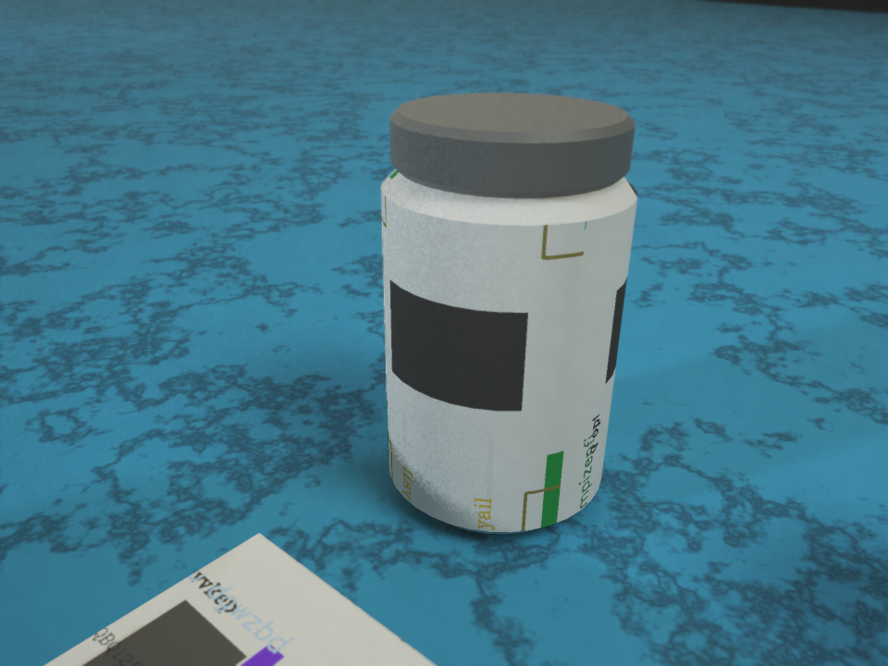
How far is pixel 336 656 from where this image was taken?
0.423 feet

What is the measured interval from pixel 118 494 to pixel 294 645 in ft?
0.41

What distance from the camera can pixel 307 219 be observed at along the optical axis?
485mm

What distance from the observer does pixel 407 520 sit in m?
0.22

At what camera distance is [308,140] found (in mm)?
711

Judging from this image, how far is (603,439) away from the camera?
8.53 inches

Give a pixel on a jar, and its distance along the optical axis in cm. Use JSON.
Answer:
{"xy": [503, 302], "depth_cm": 17.7}

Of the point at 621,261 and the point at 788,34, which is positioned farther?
the point at 788,34

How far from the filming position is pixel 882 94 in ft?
3.36

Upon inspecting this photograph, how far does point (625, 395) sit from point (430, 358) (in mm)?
123

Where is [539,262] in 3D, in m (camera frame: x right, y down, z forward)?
(0.022, -0.017, 0.173)

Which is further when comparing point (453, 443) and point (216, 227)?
point (216, 227)

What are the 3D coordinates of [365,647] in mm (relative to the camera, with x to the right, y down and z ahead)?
(-14, 56, 131)

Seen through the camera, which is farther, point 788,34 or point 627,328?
point 788,34

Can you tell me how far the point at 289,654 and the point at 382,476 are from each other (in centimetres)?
11.1

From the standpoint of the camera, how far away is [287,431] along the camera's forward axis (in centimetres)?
26.3

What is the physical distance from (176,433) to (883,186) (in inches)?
22.10

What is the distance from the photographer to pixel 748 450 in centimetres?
25.5
